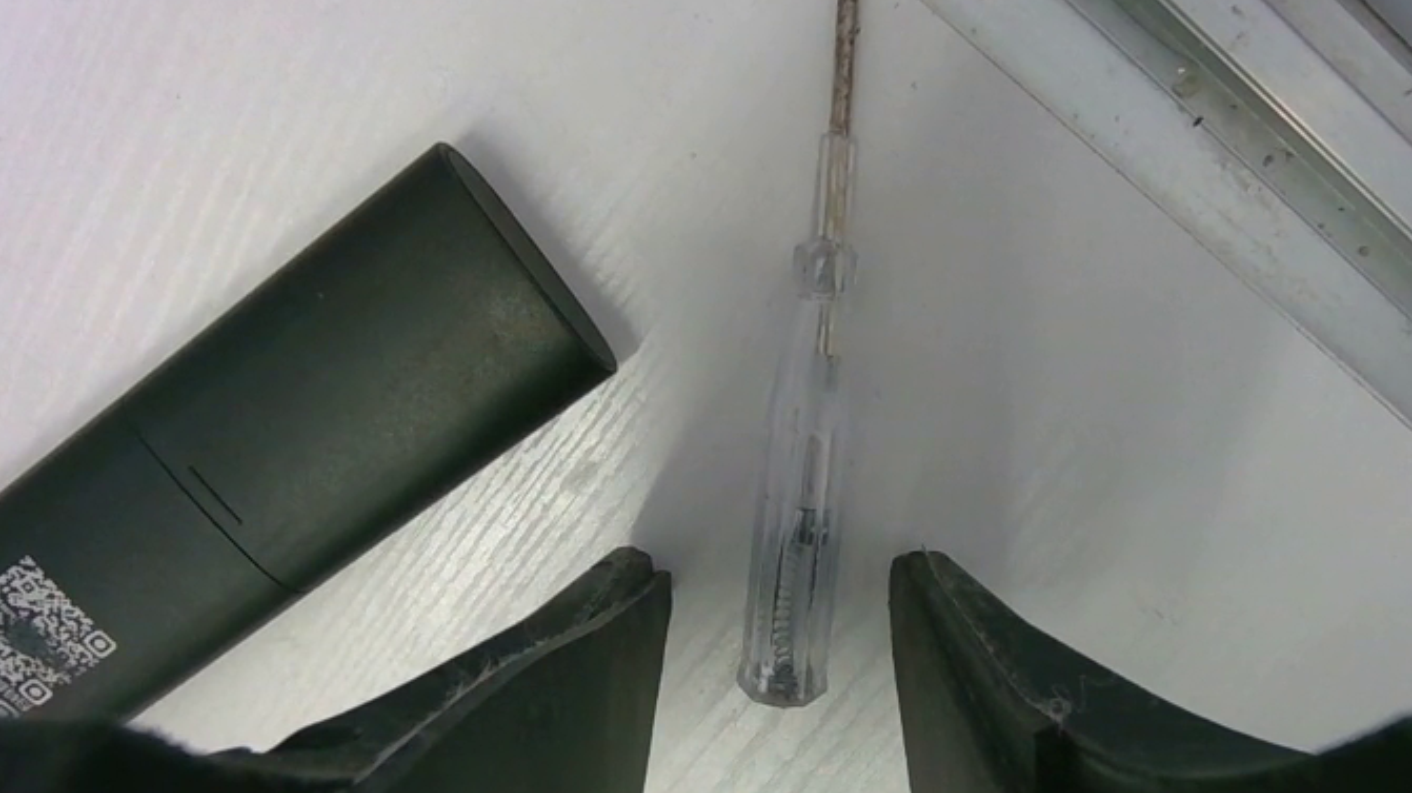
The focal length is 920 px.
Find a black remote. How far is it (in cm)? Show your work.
Pixel: (285, 434)
Edges: (145, 377), (308, 589)
Size in the image = √((308 − 145)² + (589 − 377)²) = 267 px
Actual size ≈ 3.9 cm
Depth = focal length × actual size ÷ size in the image = 920 × 3.9 ÷ 267 = 13.4 cm
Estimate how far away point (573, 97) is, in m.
0.132
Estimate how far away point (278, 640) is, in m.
0.157
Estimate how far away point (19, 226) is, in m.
0.138
